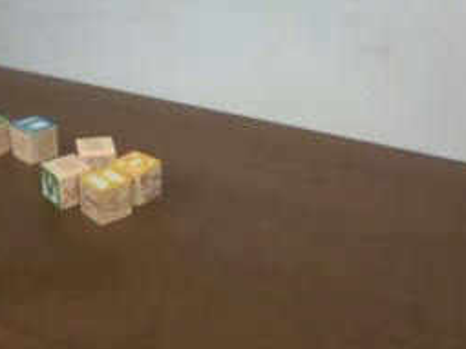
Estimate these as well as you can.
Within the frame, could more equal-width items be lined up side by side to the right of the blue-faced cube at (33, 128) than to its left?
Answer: yes
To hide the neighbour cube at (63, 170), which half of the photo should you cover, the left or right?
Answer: left
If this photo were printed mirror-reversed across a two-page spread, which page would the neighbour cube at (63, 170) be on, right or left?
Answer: right
